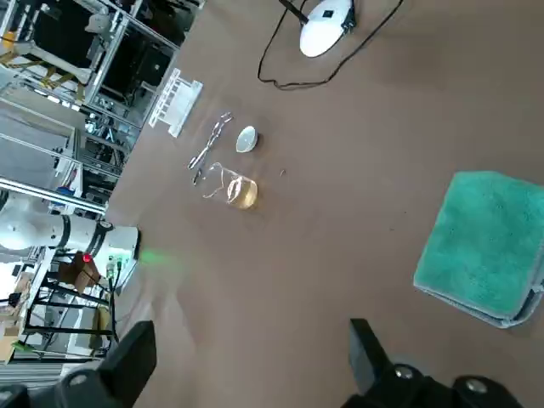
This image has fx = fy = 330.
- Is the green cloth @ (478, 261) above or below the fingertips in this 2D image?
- Above.
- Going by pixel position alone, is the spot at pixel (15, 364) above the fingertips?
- No.
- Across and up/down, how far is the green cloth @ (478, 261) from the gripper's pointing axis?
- Right by 0.224 meters / down by 0.026 meters.
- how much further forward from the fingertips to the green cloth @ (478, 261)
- 0.187 meters.
